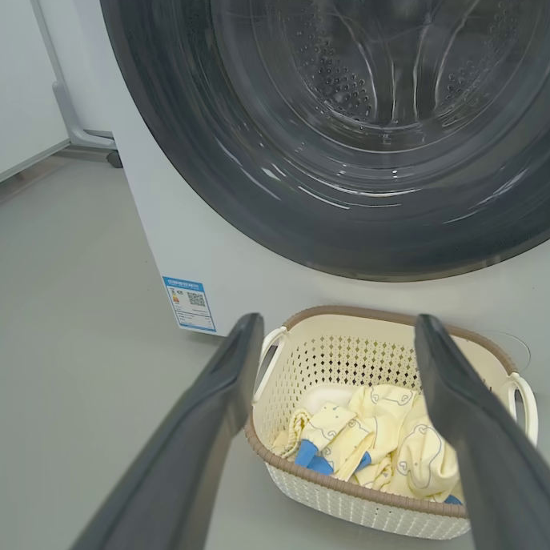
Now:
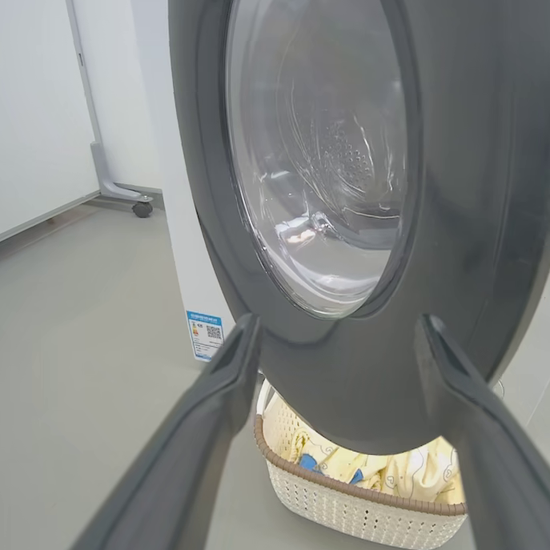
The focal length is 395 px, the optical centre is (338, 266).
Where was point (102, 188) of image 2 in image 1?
[72, 136]
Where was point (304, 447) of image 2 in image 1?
[303, 431]
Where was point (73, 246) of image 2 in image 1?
[45, 203]
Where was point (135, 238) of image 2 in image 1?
[111, 193]
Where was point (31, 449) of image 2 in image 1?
[4, 437]
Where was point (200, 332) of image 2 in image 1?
[181, 300]
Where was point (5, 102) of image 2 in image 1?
out of view
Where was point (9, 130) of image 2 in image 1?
out of view
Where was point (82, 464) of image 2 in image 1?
[59, 452]
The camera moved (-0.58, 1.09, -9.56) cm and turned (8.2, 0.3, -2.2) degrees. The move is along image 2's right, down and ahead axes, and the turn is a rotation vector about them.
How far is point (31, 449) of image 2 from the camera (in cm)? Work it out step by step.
Match in image 1: (4, 437)
Lens distortion: too large to triangulate
Estimated depth ≈ 57.2 cm
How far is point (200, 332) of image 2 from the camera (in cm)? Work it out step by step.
Match in image 1: (181, 300)
Lens distortion: small
Corrected for the turn = (181, 300) rotated by (-8.2, -0.3, 2.2) degrees = (173, 352)
Disparity in x = 173 - 200 = -27 px
Pixels from centre = 173 - 338 = -165 px
Depth = (focal length × move right - pixels from centre × move ahead) / disparity = (395 × (-0.58) - (-165) × (-9.56)) / (-27) = (-229.1 - 1577.4) / (-27) = -1806.5 / (-27) = 66.9 cm
